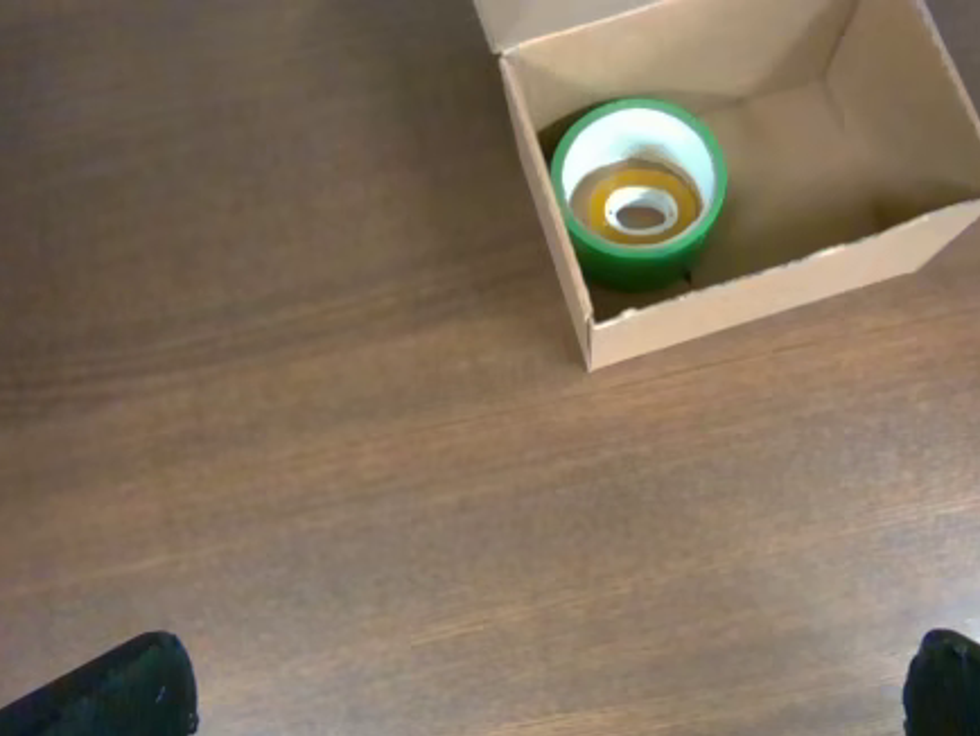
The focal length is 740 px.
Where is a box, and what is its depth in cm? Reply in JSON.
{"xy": [818, 80], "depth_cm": 43.8}
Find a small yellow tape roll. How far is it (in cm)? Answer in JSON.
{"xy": [628, 179], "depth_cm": 41.2}
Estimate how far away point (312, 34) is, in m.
0.465
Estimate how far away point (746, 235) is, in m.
0.421
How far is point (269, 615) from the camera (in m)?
0.399
